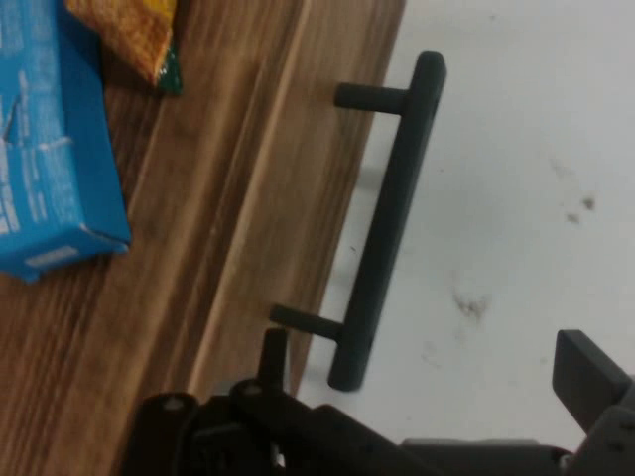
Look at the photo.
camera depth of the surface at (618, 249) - 32.7cm
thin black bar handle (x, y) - (388, 218)
